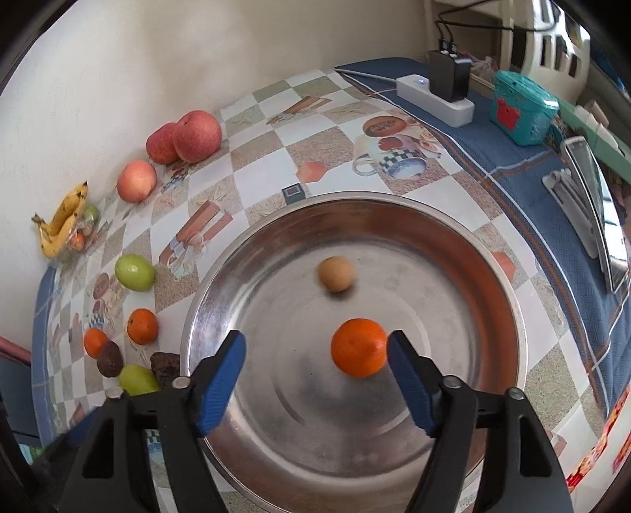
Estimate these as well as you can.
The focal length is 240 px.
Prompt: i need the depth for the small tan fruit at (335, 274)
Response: Roughly 171mm.

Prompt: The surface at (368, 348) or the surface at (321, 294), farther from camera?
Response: The surface at (321, 294).

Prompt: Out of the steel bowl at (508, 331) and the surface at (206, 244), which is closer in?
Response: The steel bowl at (508, 331).

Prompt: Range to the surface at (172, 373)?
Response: Roughly 152mm.

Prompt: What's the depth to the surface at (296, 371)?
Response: Roughly 163mm.

